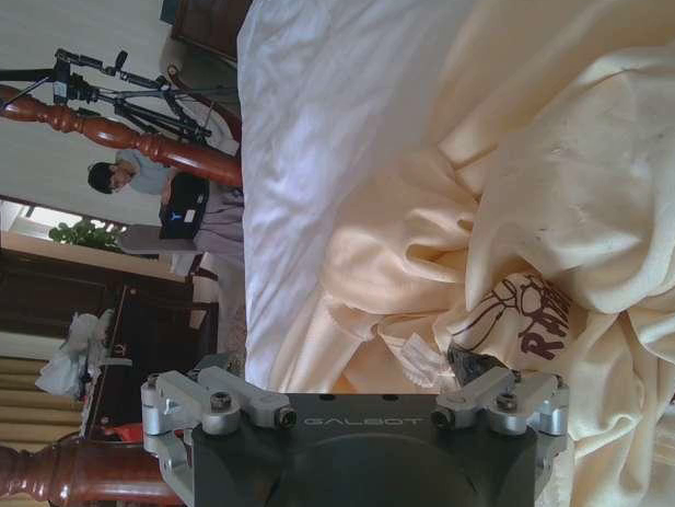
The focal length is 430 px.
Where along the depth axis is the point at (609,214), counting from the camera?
~6.0 in
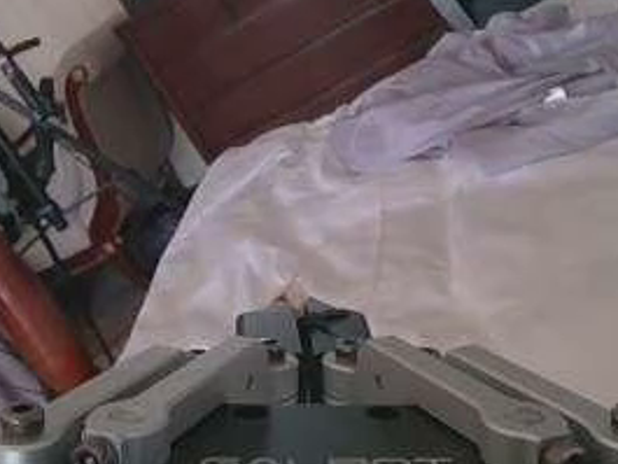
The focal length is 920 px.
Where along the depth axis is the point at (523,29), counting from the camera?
~52.3 in
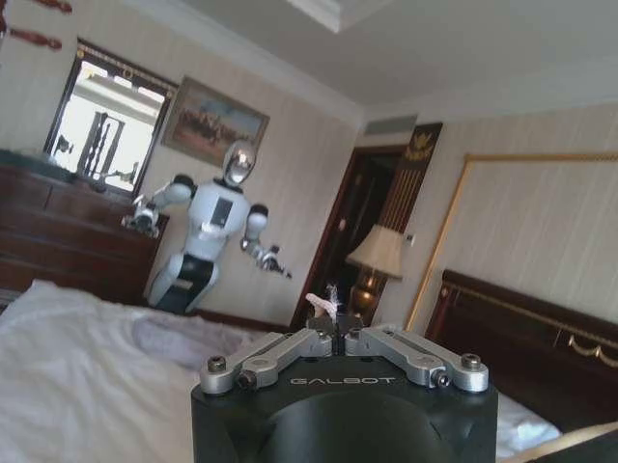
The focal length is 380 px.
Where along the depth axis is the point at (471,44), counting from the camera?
~90.3 in
